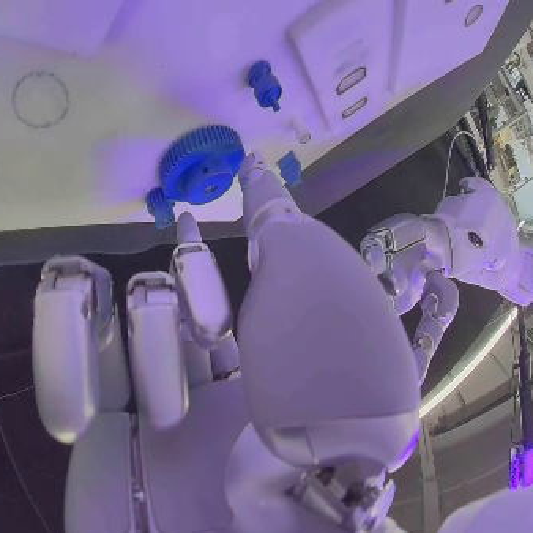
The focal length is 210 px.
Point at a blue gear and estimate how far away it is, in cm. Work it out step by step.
Location: (201, 164)
Opposite edges: (163, 189), (240, 143)
Apparent size = sqrt((240 - 163)^2 + (189 - 143)^2) = 90 px
Actual size: about 5.5 cm
Depth = focal length * actual size / apparent size = 210 * 5.5 / 90 = 12.8 cm
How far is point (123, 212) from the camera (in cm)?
14.9
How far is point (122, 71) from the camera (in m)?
0.062
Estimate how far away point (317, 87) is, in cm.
11.4
